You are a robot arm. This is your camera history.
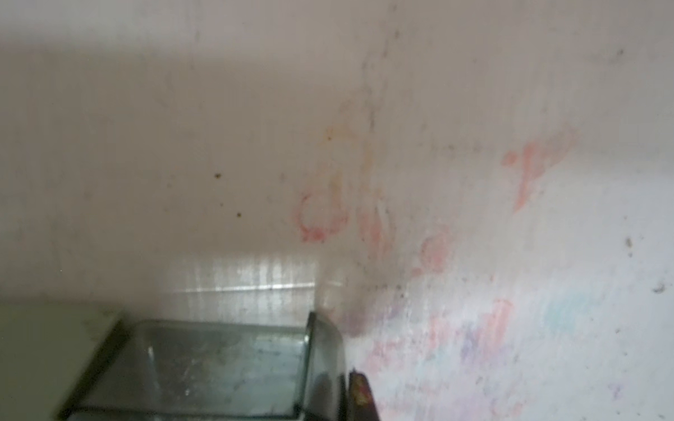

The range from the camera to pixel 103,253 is 10 cm.
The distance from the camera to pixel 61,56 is 7 cm.
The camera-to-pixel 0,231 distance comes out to 9 cm.
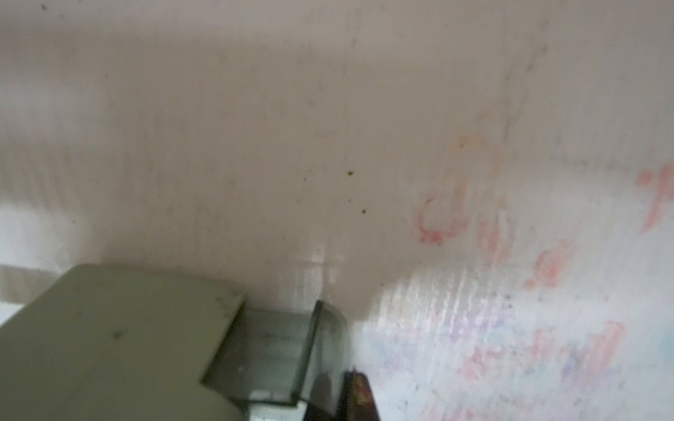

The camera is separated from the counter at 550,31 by 8 cm.
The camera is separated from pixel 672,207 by 9 cm.
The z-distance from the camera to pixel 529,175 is 9 cm.
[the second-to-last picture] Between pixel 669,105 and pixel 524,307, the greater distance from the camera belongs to pixel 524,307.
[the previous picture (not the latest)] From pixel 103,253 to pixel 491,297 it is 11 cm.
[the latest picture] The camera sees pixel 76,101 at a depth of 9 cm.
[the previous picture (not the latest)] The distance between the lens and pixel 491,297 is 11 cm.
